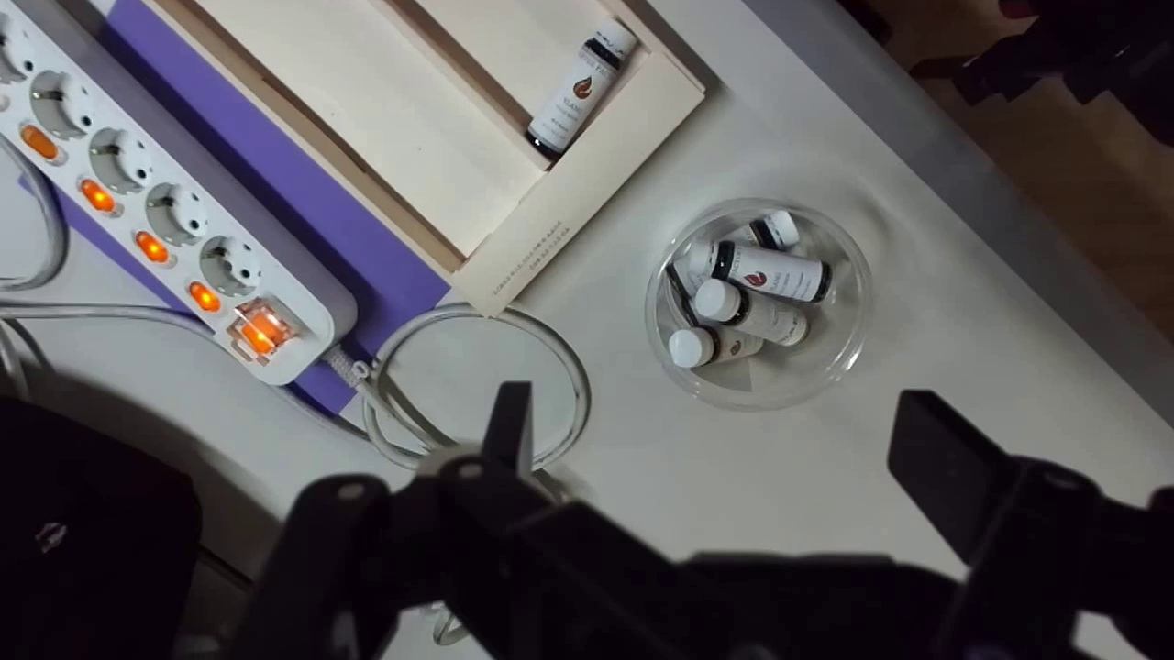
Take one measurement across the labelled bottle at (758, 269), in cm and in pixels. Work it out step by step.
Actual size ≈ 7.9 cm
Edge pixels: (690, 254), (829, 285)
Size in the image = √((829 - 690)² + (285 - 254)²) = 142 px
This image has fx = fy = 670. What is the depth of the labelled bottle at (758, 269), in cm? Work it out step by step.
Distance from the camera = focal length × actual size / size in the image = 670 × 7.9 / 142 = 37.3 cm
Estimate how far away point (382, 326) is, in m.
0.460
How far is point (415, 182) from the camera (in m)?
0.418
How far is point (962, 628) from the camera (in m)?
0.074
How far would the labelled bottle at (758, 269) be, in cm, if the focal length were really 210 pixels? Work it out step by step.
Distance from the camera = focal length × actual size / size in the image = 210 × 7.9 / 142 = 11.7 cm
